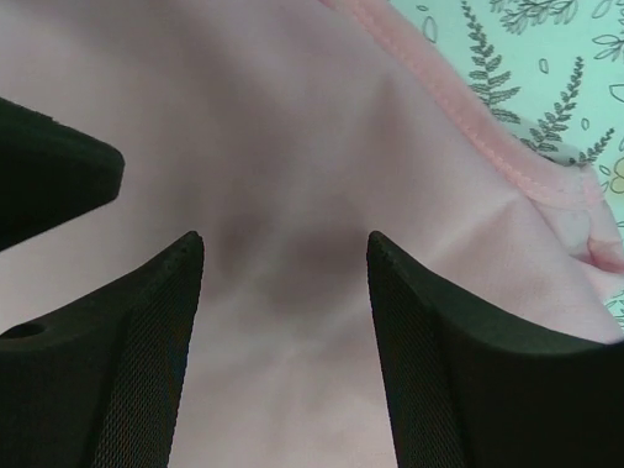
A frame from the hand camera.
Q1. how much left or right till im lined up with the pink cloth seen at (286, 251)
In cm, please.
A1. right 0.1

